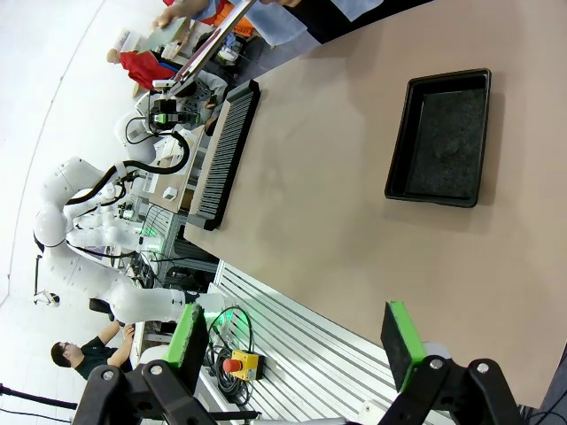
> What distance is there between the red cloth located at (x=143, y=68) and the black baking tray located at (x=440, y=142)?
~354.2cm
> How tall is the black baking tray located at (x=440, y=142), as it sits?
~3.0cm
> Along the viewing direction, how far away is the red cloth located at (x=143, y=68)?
~301.4cm
